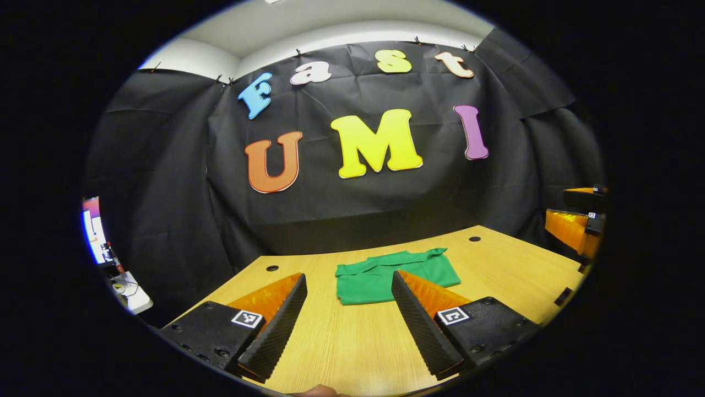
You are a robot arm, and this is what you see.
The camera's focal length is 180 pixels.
(1) Please compute the straight-line distance between the surface at column 424, row 132 and the surface at column 238, row 237.
Solution: Approx. 103.0 cm.
(2) the depth at the surface at column 249, row 119?
Solution: Approx. 71.7 cm.
(3) how far away is the surface at column 339, row 271 from the camera in this shot
Solution: Approx. 53.6 cm.
(4) Distance of the surface at column 382, row 294 from camera < 90 cm?
Solution: Yep.
(5) I want to know how far the surface at column 328, row 323 is from the camera.
Solution: Approx. 29.7 cm.
